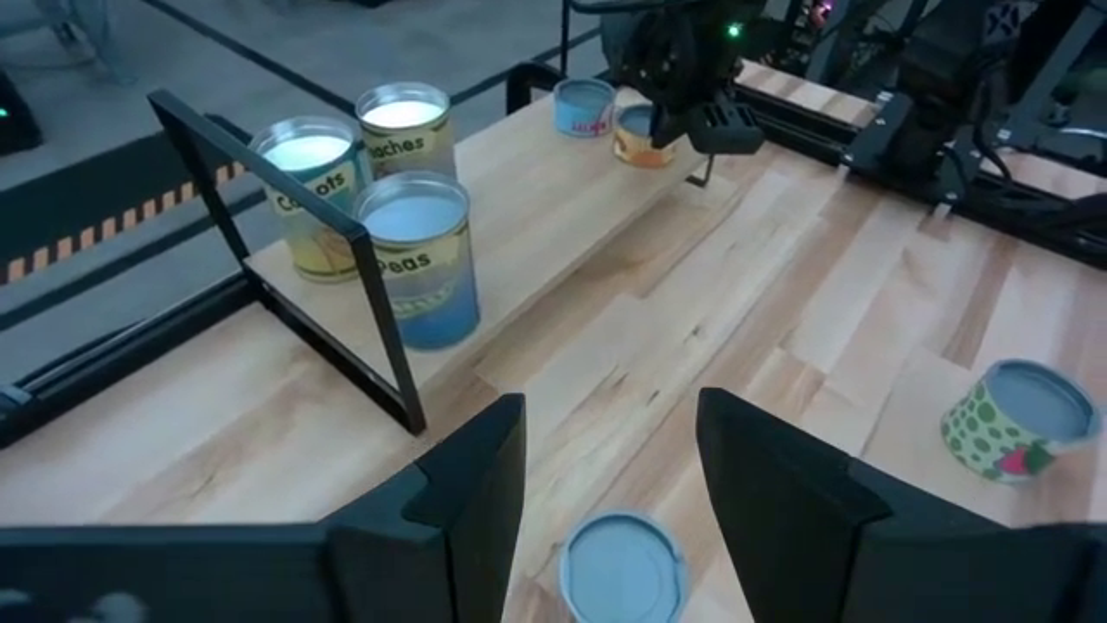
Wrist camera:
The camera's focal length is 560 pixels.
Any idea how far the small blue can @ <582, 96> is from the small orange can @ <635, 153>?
10 cm

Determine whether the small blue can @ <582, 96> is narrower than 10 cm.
yes

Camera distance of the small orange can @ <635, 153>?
54 cm

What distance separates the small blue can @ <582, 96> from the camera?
58 cm

